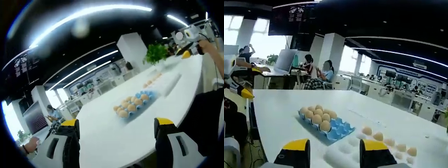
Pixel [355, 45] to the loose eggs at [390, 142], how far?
582.2 cm
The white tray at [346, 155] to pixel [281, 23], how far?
120.4 cm
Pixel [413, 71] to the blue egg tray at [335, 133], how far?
592.9 cm
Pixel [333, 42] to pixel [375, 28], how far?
197.0 cm
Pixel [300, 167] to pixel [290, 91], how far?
87.5 cm
